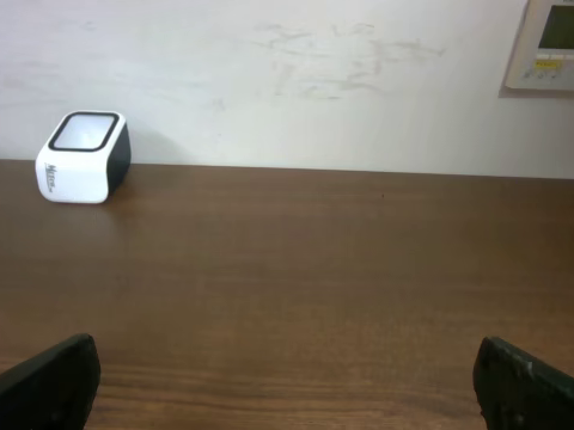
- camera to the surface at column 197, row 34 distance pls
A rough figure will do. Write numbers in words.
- Fifty-three centimetres
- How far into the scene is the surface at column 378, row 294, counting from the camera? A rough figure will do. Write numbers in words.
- Thirty-seven centimetres
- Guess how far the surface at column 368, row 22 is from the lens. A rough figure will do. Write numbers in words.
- Fifty-three centimetres
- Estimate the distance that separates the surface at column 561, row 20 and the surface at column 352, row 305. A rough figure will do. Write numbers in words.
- Forty-nine centimetres
